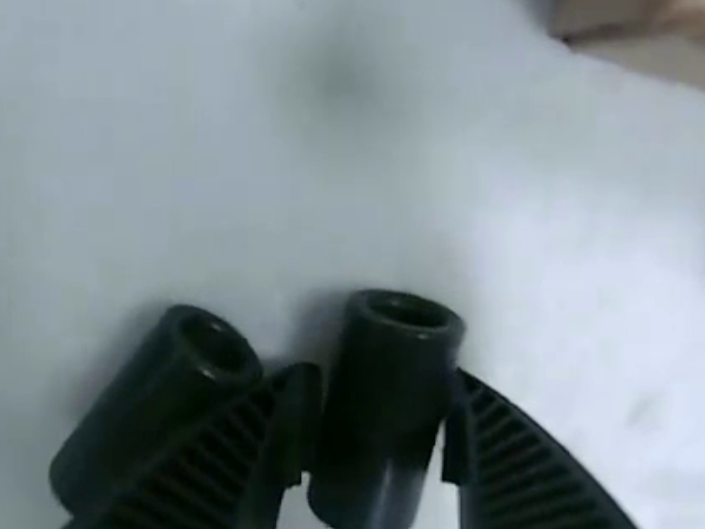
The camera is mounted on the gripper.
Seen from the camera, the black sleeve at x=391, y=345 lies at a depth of 104 mm.
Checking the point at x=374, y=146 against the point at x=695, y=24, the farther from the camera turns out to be the point at x=374, y=146.
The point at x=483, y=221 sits 110 mm from the camera.
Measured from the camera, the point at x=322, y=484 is 116 mm away.
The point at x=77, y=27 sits 106 mm from the camera.
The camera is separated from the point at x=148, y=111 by 109 mm.
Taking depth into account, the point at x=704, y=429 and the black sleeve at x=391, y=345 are 53 mm apart.
